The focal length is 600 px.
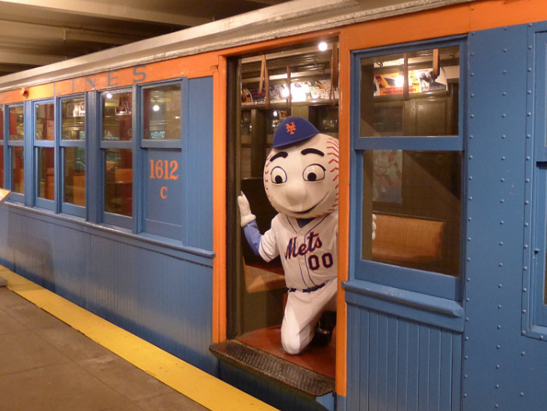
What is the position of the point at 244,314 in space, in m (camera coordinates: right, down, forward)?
(-0.22, 0.83, 4.72)

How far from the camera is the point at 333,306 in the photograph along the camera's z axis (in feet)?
13.9

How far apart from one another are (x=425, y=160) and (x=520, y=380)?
1.35 meters

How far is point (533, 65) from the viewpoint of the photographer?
7.93 feet

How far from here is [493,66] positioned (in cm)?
255

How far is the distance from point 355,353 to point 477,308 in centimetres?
86

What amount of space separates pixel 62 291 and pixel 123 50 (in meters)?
2.94

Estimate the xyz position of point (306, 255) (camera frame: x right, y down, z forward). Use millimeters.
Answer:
(228, 336, 4090)

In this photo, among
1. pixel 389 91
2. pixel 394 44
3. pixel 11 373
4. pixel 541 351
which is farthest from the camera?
pixel 11 373

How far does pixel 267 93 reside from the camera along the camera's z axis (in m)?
4.08

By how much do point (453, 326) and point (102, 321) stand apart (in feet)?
13.0

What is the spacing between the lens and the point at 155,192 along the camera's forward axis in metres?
5.14

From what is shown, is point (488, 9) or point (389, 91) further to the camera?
point (389, 91)

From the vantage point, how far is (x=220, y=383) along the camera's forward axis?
435cm

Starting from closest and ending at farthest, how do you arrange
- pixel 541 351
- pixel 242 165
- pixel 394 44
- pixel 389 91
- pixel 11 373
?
pixel 541 351 < pixel 394 44 < pixel 389 91 < pixel 11 373 < pixel 242 165

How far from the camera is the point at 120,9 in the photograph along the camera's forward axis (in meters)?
6.27

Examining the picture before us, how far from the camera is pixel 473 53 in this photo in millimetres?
2620

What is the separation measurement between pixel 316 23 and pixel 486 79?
118 cm

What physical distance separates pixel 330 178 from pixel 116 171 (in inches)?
106

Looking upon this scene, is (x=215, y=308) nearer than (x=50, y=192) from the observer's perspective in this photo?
Yes

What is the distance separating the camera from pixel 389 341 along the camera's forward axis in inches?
123

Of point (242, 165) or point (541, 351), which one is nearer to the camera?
point (541, 351)

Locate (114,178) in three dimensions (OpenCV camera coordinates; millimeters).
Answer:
(-1523, -269, 5920)
